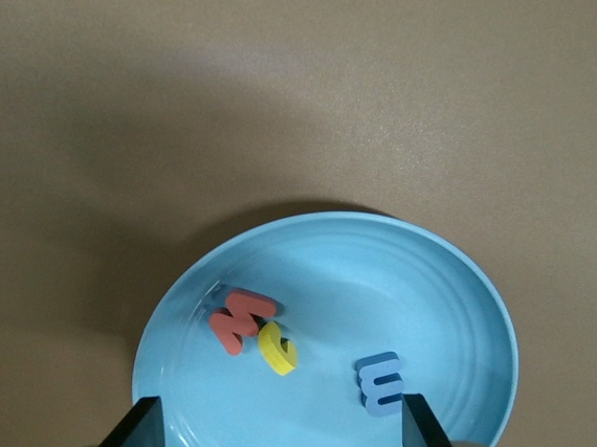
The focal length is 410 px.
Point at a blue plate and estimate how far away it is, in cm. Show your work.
Pixel: (365, 285)
Edges: (136, 357), (516, 357)
Apparent size = 516 - 136 = 380 px
True size ≈ 18.5 cm
Distance = focal length · true size / apparent size = 410 · 18.5 / 380 = 20.0 cm
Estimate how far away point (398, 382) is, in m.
0.222
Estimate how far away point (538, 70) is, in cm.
18.8
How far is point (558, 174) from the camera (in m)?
0.204
